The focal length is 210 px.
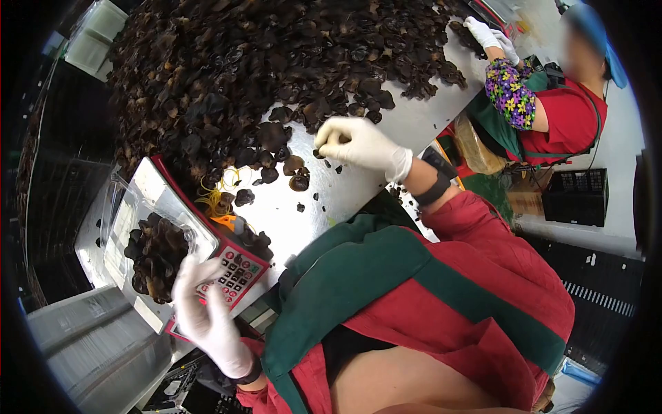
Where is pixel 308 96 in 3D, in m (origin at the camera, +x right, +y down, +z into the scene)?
(-0.036, -0.204, 0.369)

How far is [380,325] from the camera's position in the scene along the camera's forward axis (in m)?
0.163

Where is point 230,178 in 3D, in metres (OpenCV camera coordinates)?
(-0.188, -0.047, 0.380)

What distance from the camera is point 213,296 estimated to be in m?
0.177

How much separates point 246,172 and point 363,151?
0.228 metres

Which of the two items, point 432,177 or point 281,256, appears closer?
point 432,177

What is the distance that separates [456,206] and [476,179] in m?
1.552

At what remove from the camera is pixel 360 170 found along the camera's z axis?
404mm

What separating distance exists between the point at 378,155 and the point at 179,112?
37.7cm

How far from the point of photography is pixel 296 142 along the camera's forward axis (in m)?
0.392

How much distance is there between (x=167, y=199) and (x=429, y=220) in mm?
438

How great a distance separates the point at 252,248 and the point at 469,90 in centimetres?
67.3

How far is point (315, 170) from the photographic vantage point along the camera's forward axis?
394 millimetres

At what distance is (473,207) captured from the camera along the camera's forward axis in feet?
0.913

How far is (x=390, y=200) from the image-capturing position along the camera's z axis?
513 mm

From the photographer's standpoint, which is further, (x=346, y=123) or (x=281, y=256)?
(x=281, y=256)

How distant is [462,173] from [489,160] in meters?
0.193

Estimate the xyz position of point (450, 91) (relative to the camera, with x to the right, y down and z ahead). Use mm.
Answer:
(318, -288, 424)

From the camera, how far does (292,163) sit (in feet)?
1.247

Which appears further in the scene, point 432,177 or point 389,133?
point 389,133

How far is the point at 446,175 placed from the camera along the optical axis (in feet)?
1.014
